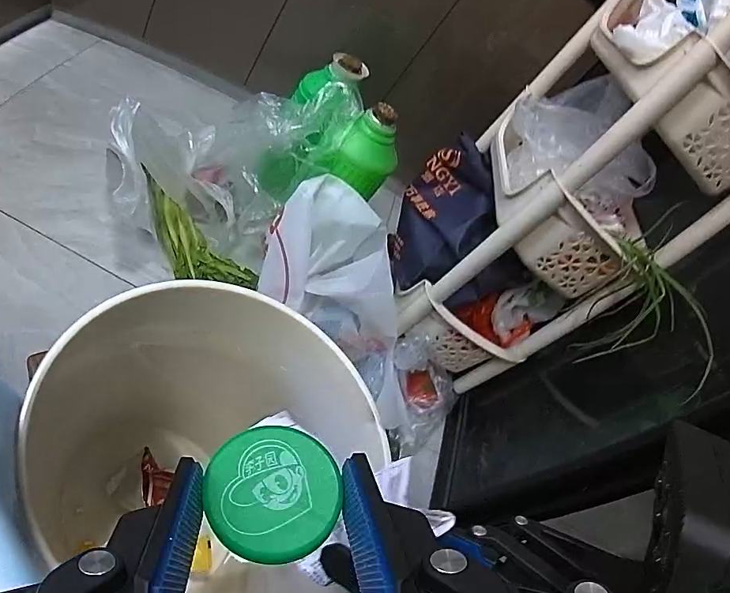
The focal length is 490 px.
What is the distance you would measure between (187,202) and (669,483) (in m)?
0.82

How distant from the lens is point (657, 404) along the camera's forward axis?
21.68 inches

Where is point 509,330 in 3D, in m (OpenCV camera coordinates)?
(0.267, 0.056, 0.863)

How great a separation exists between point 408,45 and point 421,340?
633mm

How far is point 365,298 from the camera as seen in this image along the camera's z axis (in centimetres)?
75.9

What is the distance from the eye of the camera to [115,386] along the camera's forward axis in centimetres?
29.2

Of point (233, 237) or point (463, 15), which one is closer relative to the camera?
point (233, 237)

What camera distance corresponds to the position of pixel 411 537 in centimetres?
8.9

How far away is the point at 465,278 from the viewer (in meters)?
0.73

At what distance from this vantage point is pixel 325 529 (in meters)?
0.11

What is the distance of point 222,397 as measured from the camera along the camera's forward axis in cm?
34.9

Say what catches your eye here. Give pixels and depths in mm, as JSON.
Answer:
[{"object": "green cap", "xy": [273, 493], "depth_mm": 111}]

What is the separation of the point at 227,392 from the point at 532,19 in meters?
0.95

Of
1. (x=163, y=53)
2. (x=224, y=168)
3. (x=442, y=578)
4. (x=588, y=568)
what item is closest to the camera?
(x=442, y=578)

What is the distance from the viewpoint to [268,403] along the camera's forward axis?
33.2cm

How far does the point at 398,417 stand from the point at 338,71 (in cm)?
59.8

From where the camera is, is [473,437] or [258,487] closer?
[258,487]

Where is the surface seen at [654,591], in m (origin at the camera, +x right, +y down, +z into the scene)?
(0.092, 0.081, 0.106)
